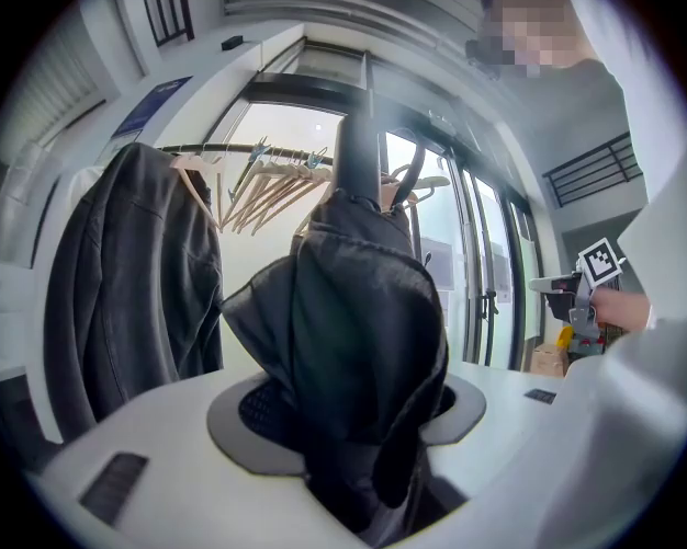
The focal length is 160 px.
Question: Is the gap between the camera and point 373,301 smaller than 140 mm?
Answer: yes

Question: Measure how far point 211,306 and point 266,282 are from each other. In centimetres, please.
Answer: 52.0 cm

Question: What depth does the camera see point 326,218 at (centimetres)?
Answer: 7.6 cm

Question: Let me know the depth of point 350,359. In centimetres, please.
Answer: 6.3 cm

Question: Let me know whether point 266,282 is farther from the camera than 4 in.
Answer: no

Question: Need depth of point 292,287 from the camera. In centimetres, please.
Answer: 7.2 cm

